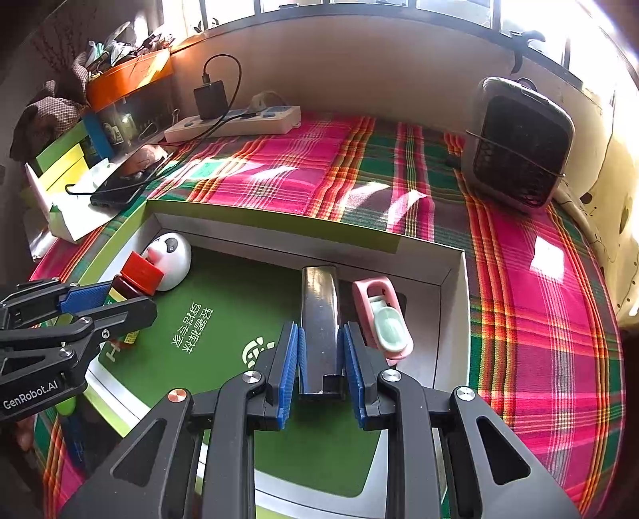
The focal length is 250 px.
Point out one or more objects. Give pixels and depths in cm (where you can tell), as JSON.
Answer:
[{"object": "small grey heater", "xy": [518, 143]}, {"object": "dark shiny bar", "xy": [319, 316], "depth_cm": 12.5}]

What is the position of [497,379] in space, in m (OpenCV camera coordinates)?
(0.106, 0.066, 0.106)

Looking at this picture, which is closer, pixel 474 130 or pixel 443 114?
pixel 474 130

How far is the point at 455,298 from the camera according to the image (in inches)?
4.55

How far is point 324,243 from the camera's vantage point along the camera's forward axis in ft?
0.480

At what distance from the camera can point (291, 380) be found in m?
0.086

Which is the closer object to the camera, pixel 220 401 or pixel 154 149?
pixel 220 401

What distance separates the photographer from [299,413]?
10.5 centimetres

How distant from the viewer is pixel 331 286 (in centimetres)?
13.6

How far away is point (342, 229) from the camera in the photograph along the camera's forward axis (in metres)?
0.136

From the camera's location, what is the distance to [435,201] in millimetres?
204

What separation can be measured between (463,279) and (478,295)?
0.051 metres

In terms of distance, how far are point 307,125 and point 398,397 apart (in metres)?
0.376

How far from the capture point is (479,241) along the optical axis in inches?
6.81

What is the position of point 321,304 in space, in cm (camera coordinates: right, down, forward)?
(0.2, 1.9, 12.9)

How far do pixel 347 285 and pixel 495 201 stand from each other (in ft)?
0.661

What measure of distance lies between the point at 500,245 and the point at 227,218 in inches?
8.67

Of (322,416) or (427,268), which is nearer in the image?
(322,416)
